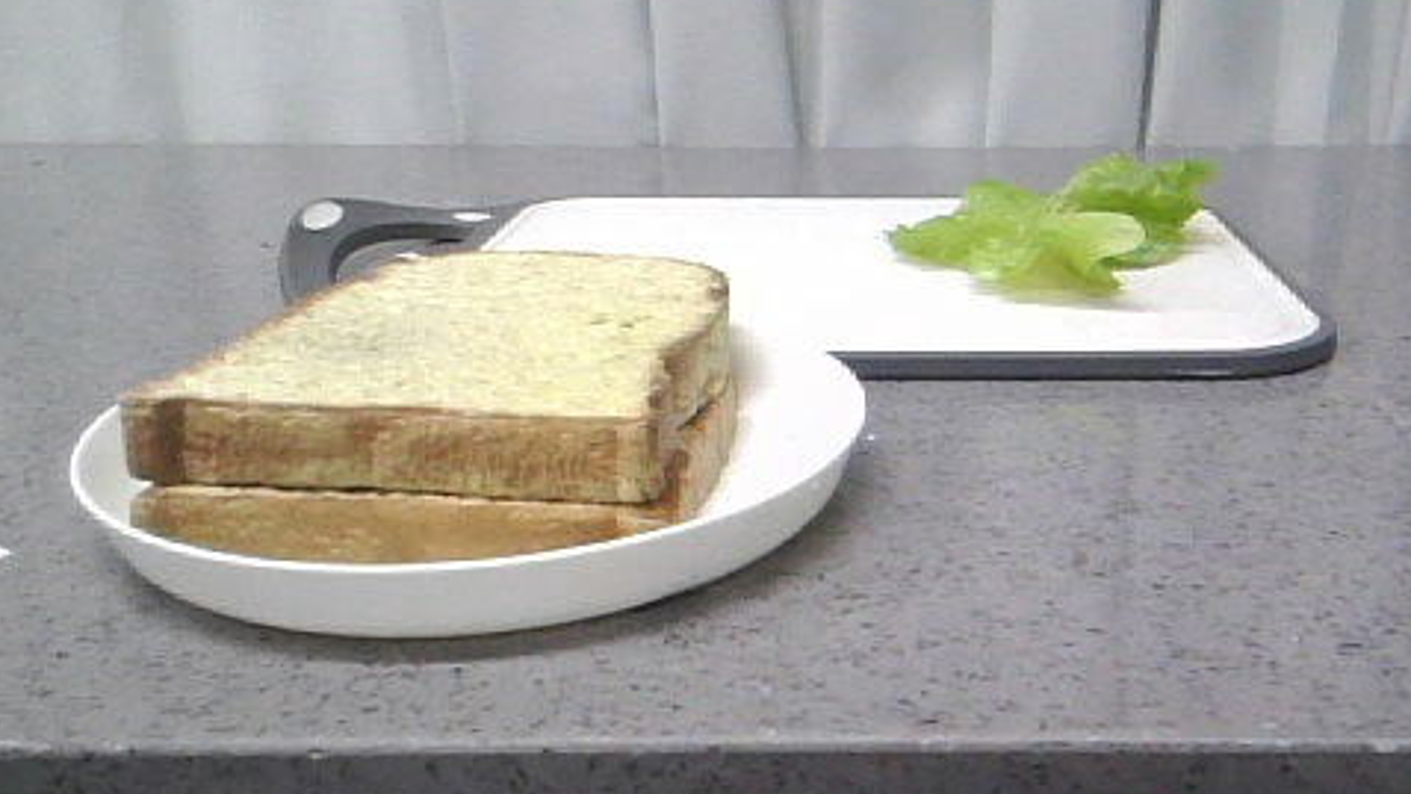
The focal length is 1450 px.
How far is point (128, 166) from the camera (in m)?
0.850
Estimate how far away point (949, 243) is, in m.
0.540
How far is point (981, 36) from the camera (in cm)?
84.0
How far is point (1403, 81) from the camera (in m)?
0.833
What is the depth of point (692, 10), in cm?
80.8
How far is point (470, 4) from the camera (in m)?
0.809
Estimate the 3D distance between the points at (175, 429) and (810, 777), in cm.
15.8
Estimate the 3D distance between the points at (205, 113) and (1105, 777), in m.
0.796
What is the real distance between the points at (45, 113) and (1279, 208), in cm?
72.6
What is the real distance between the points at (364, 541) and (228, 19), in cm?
66.6
